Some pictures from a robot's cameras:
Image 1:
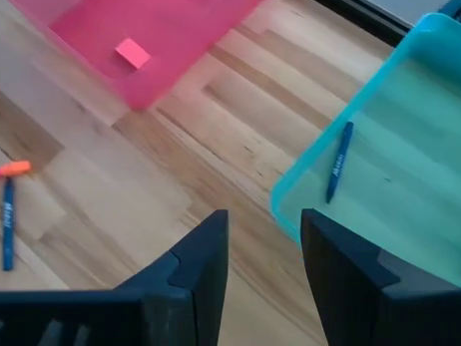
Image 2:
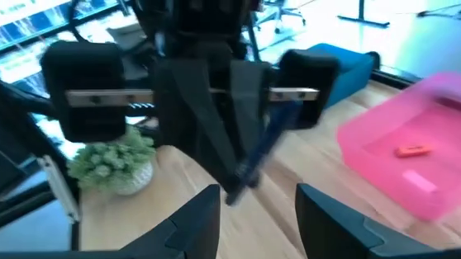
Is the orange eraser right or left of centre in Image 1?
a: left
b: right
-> a
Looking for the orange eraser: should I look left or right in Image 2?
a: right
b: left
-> a
